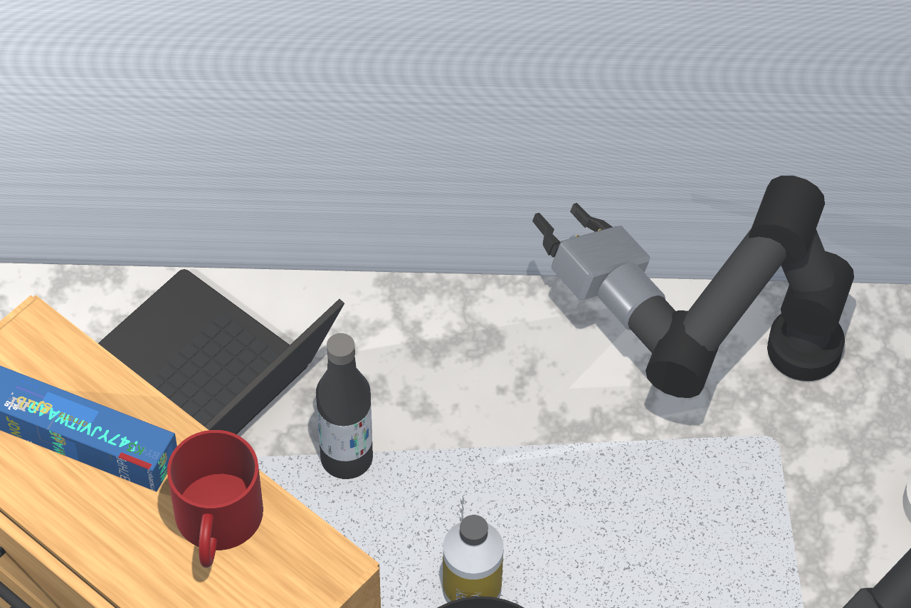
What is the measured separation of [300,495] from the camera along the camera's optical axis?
273.7 cm

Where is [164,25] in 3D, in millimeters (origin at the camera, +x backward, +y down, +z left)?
(-2687, -309, 324)

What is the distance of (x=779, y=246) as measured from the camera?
264.8cm

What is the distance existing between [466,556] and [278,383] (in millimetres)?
325

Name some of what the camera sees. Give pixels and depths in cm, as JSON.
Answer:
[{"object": "bottle", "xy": [472, 560], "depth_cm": 256.9}]

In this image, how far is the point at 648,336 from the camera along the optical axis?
2688 millimetres

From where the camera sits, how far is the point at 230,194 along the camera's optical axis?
2941 mm

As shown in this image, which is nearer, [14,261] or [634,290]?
[634,290]

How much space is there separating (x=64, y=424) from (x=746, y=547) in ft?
2.805

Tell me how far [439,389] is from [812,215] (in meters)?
0.485

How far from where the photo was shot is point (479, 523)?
256.0cm

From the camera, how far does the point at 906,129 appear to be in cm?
280.8

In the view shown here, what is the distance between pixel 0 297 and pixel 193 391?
0.279m

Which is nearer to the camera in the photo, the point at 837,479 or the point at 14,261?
the point at 837,479

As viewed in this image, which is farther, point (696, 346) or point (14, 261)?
point (14, 261)

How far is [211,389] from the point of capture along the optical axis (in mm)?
2802

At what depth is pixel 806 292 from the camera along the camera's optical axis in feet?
8.915

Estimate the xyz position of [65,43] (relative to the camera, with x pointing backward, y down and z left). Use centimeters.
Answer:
(-271.5, -29.3, 43.8)
